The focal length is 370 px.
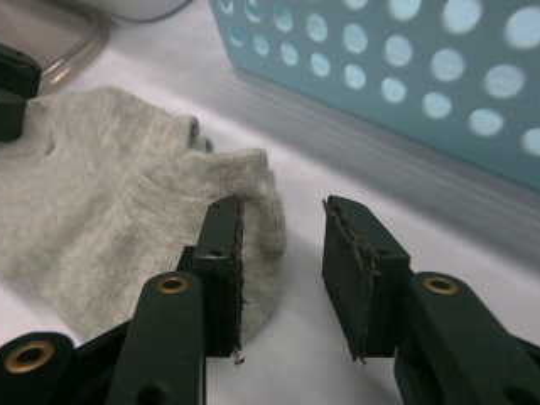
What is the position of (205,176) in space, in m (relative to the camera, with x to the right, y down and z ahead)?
(-0.021, -0.009, 0.119)

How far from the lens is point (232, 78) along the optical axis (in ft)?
0.585

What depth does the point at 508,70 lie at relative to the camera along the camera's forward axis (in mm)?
96

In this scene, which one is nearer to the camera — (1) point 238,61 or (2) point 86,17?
(1) point 238,61

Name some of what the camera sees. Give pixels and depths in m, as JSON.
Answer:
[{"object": "sock", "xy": [80, 194], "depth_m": 0.141}]

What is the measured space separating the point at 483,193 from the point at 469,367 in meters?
0.089

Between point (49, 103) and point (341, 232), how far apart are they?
5.80 inches

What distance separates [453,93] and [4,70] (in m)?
0.192

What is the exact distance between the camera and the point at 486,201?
4.82 inches

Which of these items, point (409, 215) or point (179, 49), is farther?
point (179, 49)

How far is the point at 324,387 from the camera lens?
0.101 metres

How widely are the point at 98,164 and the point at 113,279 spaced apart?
0.060 metres

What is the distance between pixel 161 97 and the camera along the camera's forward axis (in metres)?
0.180

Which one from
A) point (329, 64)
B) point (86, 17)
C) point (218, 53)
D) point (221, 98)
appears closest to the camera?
point (329, 64)

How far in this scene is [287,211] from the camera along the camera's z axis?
0.416 ft

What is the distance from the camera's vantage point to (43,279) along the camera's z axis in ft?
0.425

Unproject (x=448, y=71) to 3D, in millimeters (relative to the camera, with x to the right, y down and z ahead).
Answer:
(51, -37, 107)

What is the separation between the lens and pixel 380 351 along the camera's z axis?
7.5 centimetres
